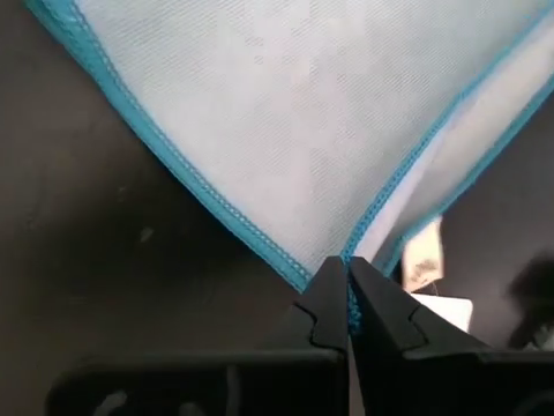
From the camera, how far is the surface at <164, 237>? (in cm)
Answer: roughly 14.0 cm
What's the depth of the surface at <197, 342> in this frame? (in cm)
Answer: roughly 14.8 cm
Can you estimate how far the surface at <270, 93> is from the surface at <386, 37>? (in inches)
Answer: roughly 2.3 in
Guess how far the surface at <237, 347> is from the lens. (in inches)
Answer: roughly 6.0 in
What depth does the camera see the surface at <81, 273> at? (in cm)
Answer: roughly 13.2 cm
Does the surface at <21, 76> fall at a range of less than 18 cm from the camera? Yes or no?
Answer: yes
